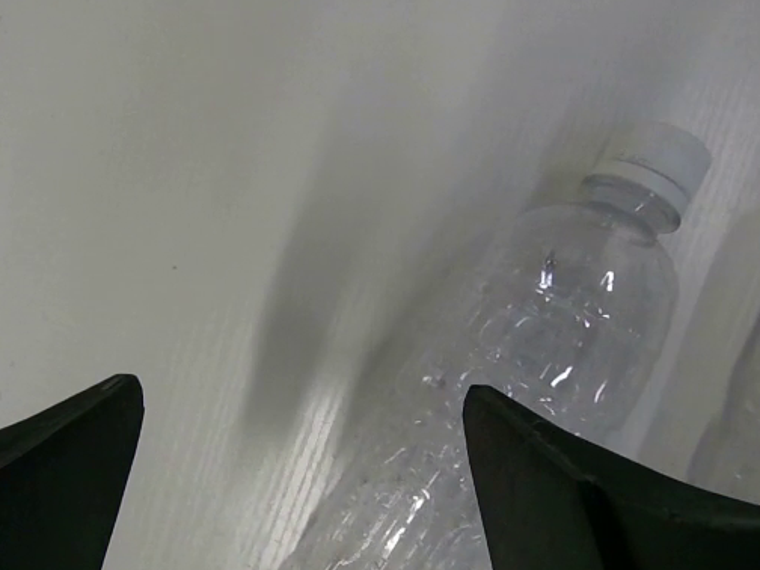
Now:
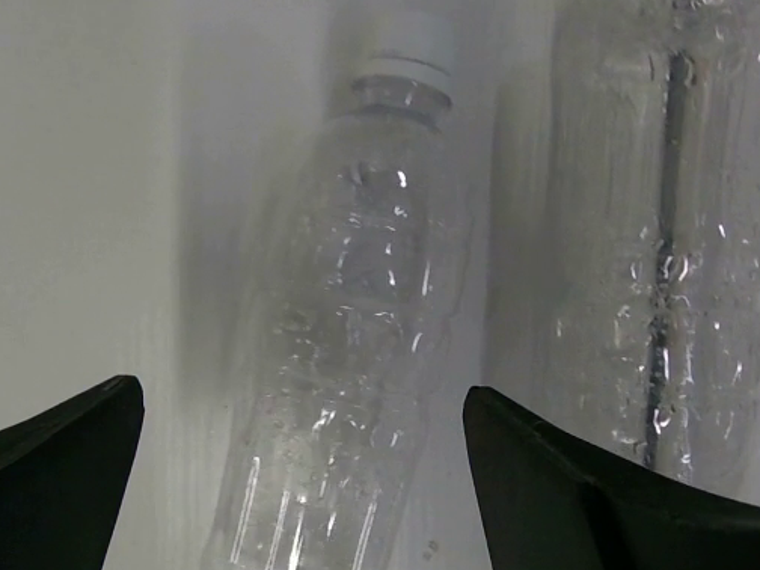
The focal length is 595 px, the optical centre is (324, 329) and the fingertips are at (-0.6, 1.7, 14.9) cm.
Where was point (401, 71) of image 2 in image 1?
[642, 180]
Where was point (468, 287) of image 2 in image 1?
[634, 403]
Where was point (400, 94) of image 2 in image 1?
[632, 199]
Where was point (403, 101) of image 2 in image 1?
[633, 207]
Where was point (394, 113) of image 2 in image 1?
[617, 215]
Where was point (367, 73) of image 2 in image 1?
[605, 172]
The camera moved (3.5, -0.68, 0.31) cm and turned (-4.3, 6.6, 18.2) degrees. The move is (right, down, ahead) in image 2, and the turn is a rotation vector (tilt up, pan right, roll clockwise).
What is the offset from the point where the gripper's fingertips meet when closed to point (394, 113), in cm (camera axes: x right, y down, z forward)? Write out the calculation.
Match in image 1: (617, 215)
Lens distortion: small
Without the rotation = (617, 215) rotated by (4.3, -6.6, -18.2) degrees = (487, 101)
Shift in x = 487 - 394 = 93 px
Pixels from centre = 487 - 324 = 163 px
Depth = (focal length * move right - pixels from centre * move ahead) / shift = (595 * 3.5 - 163 * 0.31) / 93 = (2082.5 - 50.53) / 93 = 2031.97 / 93 = 21.8 cm
Right of the camera = (x - centre x) * depth / focal length = (394 - 324) * 21.8 / 595 = 2.6 cm
Down from the camera = (y - centre y) * depth / focal length = (113 - 329) * 21.8 / 595 = -7.9 cm
Offset = (right, down, depth) - fingertips = (2.6, -7.9, 21.8) - (-0.6, 1.7, 14.9) = (3.2, -9.6, 6.9) cm
Between the fingers? no
